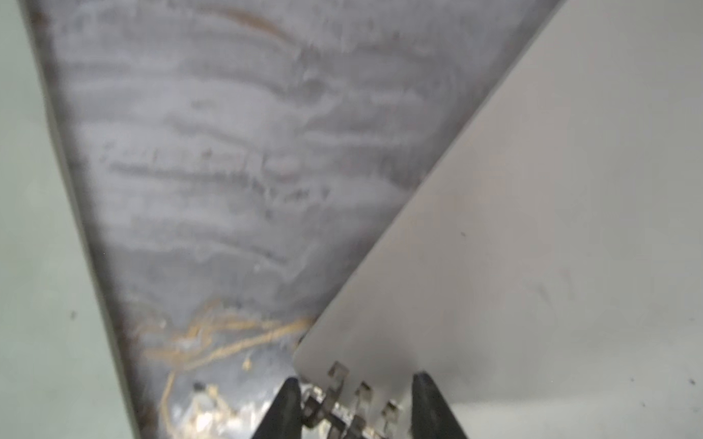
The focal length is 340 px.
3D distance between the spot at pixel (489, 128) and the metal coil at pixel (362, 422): 0.083m.
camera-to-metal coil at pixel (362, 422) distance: 0.100m.
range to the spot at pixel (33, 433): 0.111m.
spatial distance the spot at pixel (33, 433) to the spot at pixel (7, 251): 0.054m.
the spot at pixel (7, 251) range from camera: 0.100m.
